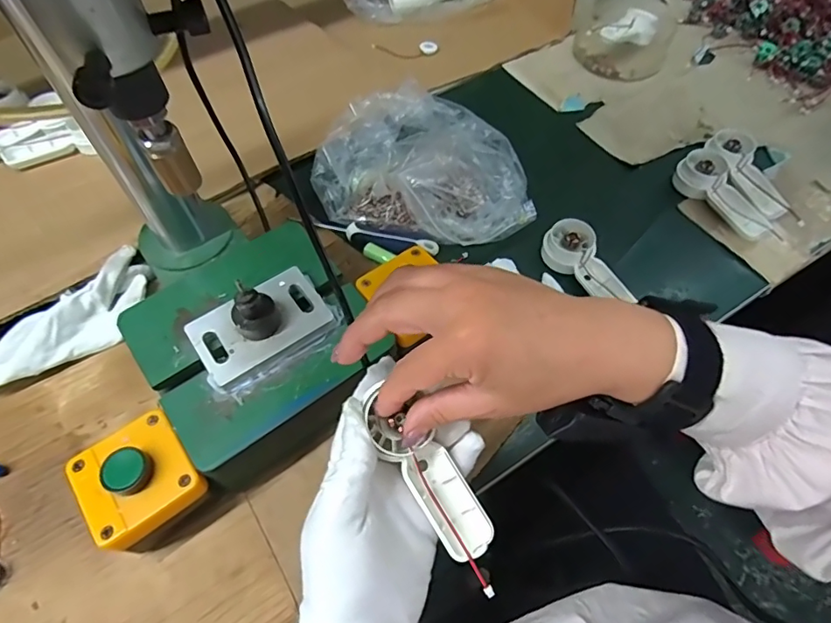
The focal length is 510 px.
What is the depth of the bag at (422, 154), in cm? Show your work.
Edges: (313, 164), (536, 209)
Physical size ~ 23.0 cm
Size in pixels = sqrt((536 - 313)**2 + (209 - 164)**2) = 227 px
Depth = focal length * physical size / size in pixels = 510 * 23.0 / 227 = 51.7 cm
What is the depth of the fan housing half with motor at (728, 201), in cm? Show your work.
Edges: (679, 162), (777, 232)
Physical size ~ 12.0 cm
Size in pixels = sqrt((777 - 679)**2 + (232 - 162)**2) = 120 px
Depth = focal length * physical size / size in pixels = 510 * 12.0 / 120 = 51.0 cm
